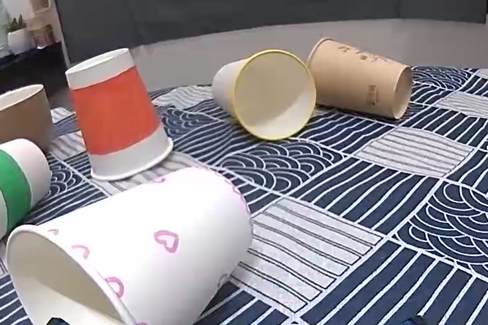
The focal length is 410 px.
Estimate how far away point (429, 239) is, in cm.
20.2
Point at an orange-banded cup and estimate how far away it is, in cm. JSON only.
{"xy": [122, 130], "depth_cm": 30.1}
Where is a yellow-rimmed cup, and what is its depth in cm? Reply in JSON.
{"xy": [270, 89], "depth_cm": 32.7}
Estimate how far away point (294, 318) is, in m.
0.17
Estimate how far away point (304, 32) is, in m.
0.95
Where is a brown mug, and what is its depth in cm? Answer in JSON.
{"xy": [19, 113], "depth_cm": 35.1}
